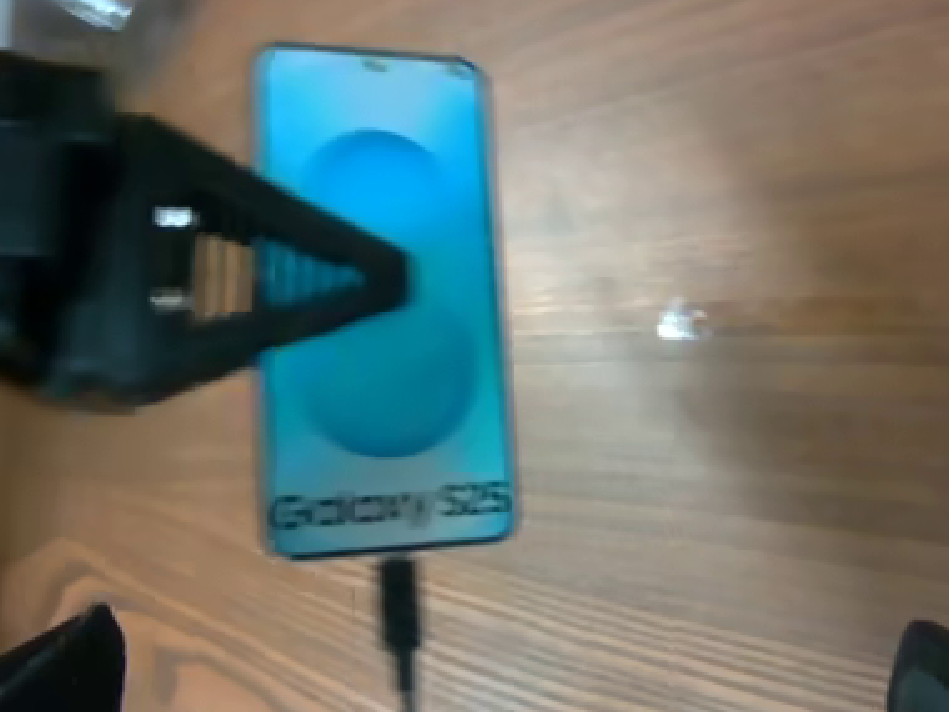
Verify: TCP axis passes within 0.72 inches of the phone at pixel x=383, y=341.
No.
Robot, how far forward along the gripper's axis is the phone at pixel x=383, y=341 from your fingertips (inches)? Roughly is fine.
5 inches.
